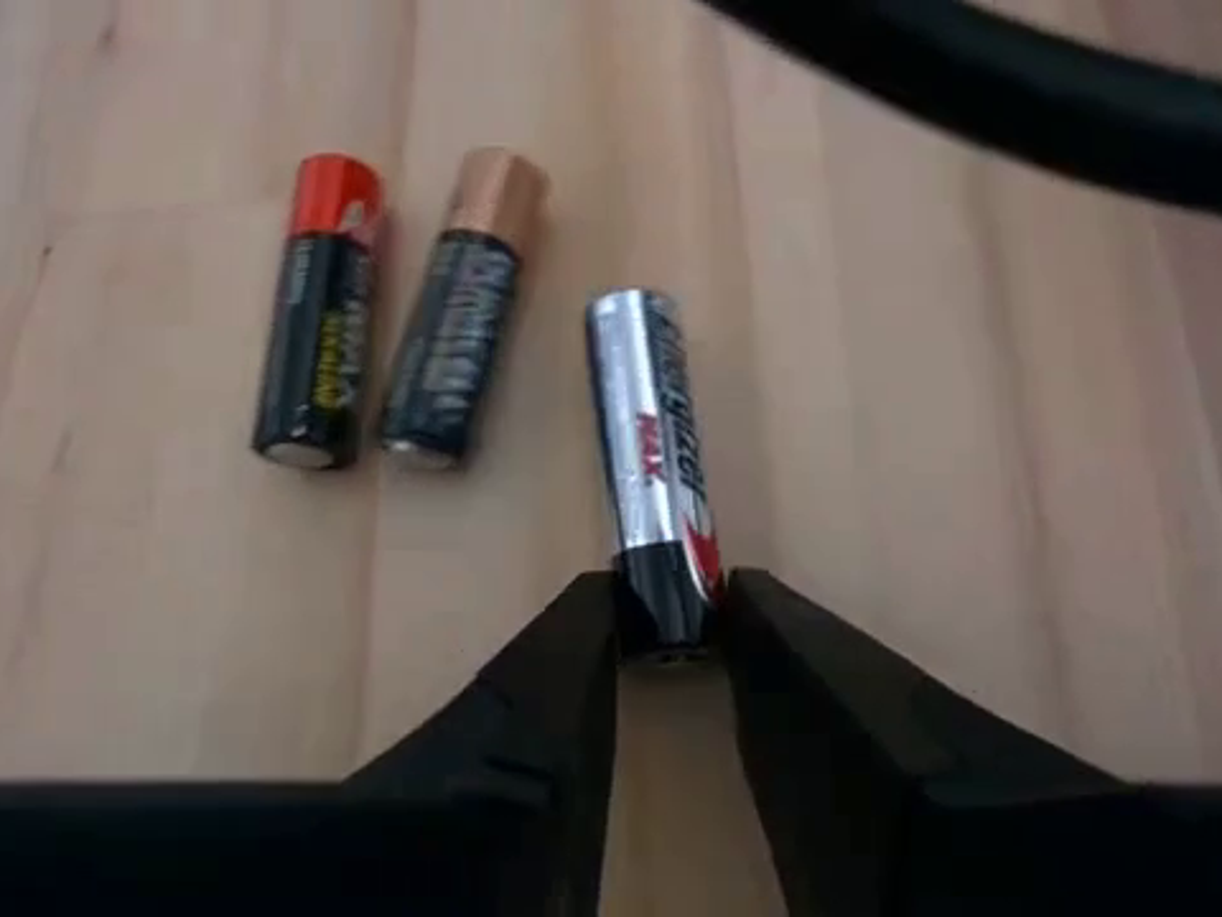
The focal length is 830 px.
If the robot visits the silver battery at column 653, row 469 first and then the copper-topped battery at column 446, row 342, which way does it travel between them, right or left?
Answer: left
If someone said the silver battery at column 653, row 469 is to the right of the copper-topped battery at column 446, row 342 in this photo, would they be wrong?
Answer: no
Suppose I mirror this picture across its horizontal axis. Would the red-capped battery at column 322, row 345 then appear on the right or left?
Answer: left
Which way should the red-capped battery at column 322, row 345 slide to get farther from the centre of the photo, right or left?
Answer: left
